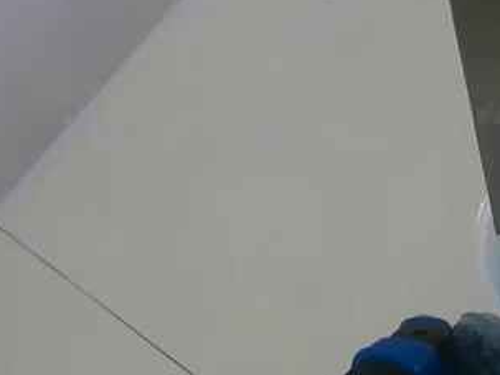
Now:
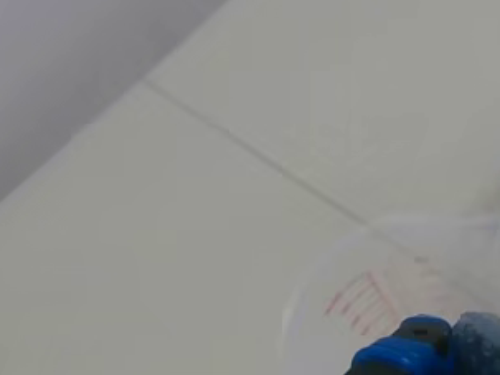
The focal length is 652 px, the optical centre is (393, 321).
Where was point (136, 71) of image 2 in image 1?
[6, 180]
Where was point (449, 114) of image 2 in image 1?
[388, 267]
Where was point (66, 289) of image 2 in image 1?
out of view
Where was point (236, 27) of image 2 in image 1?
[107, 139]
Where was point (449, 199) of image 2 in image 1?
out of view
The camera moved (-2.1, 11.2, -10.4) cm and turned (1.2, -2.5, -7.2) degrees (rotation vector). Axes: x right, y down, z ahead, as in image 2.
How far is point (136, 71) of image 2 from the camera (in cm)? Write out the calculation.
In image 1: (6, 180)
Lens distortion: too large to triangulate
Estimated depth ≈ 66.5 cm
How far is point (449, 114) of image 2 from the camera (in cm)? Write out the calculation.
In image 1: (388, 267)
Lens distortion: small
With the camera's turn undone = (388, 267) rotated by (-1.2, 2.5, 7.2) degrees = (422, 282)
Parallax in y = 282 - 114 = 168 px
Pixels from centre = 282 - 321 = -39 px
Depth = (focal length × move down - pixels from centre × move ahead) / parallax = (652 × 11.2 - (-39) × (-10.4)) / 168 = (7302.4 - 405.6) / 168 = 6896.8 / 168 = 41.1 cm
